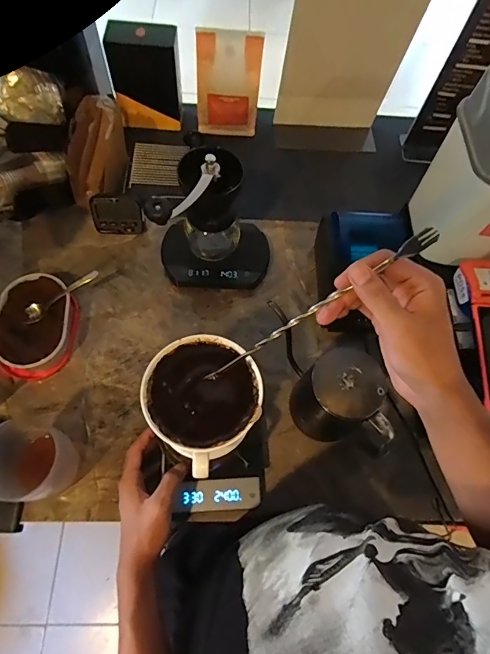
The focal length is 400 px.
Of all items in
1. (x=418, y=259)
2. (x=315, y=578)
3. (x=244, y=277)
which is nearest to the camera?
(x=315, y=578)

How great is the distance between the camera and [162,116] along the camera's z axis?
767mm

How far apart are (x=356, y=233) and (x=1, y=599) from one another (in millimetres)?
1444

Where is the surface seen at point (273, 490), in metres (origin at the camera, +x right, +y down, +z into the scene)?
(0.038, 0.222, 0.543)

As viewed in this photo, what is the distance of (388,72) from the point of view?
73.0 cm

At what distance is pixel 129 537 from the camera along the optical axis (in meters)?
0.447

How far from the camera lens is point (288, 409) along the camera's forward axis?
59.4 centimetres

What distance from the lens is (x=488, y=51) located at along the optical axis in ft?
2.106

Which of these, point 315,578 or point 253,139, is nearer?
point 315,578

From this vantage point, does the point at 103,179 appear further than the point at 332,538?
Yes

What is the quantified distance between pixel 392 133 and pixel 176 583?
88.3 centimetres

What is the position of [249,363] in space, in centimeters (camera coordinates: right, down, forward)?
(0.4, 3.6, 39.8)

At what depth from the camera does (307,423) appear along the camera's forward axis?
1.884ft

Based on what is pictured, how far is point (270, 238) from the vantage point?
718 mm

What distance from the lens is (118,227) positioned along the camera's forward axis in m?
0.675

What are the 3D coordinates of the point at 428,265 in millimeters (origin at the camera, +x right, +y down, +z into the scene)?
(270, -91, 588)

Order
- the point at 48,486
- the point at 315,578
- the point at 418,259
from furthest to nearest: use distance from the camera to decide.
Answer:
the point at 418,259 → the point at 48,486 → the point at 315,578

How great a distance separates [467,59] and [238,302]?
553mm

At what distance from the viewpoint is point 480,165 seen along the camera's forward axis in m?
0.434

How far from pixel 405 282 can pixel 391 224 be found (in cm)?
33.1

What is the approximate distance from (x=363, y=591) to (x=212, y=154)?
480 mm

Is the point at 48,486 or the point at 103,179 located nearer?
the point at 48,486

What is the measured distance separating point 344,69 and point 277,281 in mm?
420
